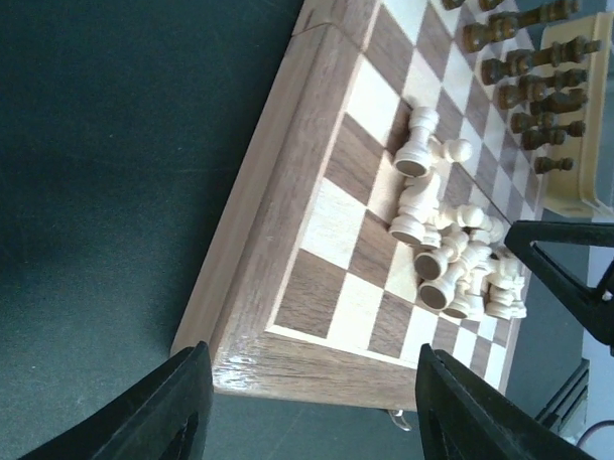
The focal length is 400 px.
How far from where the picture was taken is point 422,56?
0.654ft

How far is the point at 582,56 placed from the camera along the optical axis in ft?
0.81

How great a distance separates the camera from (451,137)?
8.83 inches

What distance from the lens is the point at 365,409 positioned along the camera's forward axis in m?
0.23

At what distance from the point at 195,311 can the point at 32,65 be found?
3.51 inches

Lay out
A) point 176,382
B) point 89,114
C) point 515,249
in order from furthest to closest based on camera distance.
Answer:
point 515,249
point 89,114
point 176,382

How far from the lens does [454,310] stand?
220mm

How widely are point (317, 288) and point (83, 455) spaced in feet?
0.37

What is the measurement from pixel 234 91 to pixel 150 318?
9.1cm

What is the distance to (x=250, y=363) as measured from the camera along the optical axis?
0.14 metres

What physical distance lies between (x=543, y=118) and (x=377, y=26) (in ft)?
0.55

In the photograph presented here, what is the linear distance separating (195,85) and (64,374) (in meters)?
0.10

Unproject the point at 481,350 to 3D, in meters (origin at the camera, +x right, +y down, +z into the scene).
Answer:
(0.124, 0.086, 0.277)

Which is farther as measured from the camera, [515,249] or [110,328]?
[515,249]

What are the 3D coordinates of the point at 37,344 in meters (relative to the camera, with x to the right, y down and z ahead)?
(-0.079, 0.034, 0.116)

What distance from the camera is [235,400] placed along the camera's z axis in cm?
16.5

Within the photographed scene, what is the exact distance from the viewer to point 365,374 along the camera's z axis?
0.608ft

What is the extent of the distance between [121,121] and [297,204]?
0.214 feet

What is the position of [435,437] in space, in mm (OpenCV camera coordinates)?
(27, 44, 81)

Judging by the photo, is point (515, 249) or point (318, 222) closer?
point (318, 222)

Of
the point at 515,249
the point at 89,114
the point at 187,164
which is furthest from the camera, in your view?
the point at 515,249

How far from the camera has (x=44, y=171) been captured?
0.11 m

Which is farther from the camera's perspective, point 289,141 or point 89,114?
point 289,141
